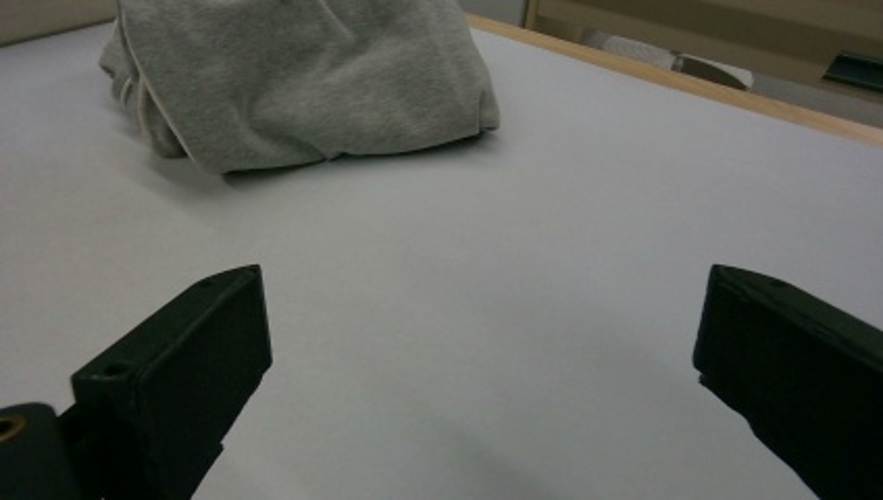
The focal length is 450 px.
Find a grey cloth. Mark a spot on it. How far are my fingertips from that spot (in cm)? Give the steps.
Where the fingertips would meet: at (476, 276), depth ≈ 11.2 cm
Grey cloth: at (261, 84), depth ≈ 22.9 cm
Ahead = object depth - fingertip depth = 22.9 - 11.2 = 11.7 cm
Right of the fingertips ≈ -10.0 cm
Down from the fingertips ≈ -9.1 cm
Straight-line distance = √(ahead² + right² + down²) = √(11.7² + (-10.0)² + (-9.1)²) = 17.9 cm
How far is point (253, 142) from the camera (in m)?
0.230
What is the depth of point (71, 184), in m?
0.233
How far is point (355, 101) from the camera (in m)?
0.241
